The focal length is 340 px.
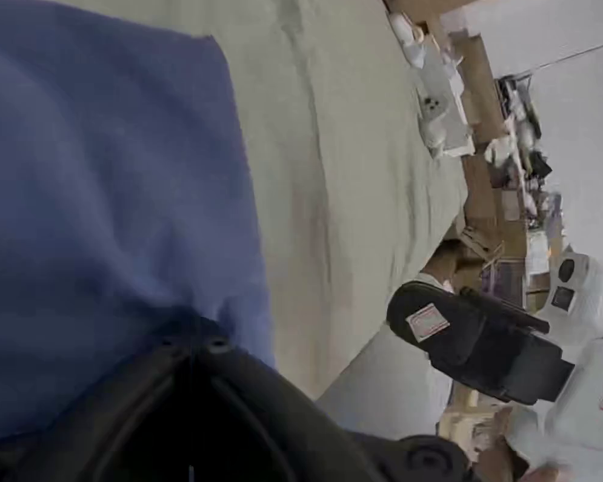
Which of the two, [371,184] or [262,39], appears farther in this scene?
[371,184]

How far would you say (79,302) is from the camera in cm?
8.7

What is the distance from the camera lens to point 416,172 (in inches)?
18.50

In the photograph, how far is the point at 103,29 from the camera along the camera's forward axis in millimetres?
98

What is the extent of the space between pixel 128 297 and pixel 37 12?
0.107m

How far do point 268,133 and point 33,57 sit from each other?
0.129 m

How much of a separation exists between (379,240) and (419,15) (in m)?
0.995

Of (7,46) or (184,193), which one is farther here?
(184,193)

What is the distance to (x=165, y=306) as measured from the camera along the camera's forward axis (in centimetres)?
11.4

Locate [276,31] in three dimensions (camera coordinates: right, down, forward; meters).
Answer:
(-0.010, -0.144, 0.211)

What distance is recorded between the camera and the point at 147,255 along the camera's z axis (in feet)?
0.358

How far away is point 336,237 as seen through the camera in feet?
0.788

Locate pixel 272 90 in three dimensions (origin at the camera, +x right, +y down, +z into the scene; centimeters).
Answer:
(-1.4, -9.0, 19.5)

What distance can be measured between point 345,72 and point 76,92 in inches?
10.56

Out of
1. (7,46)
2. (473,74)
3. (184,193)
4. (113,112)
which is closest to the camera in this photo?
(7,46)

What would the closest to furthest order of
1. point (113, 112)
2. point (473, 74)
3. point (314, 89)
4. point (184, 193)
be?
point (113, 112)
point (184, 193)
point (314, 89)
point (473, 74)

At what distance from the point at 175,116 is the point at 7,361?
0.107m

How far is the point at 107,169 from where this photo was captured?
3.81 inches

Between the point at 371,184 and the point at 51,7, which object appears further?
the point at 371,184

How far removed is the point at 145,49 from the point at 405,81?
0.547 m

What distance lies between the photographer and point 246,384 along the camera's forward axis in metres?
0.079

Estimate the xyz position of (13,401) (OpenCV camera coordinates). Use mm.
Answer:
(-72, 49, 65)

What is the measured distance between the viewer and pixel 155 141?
4.52 inches
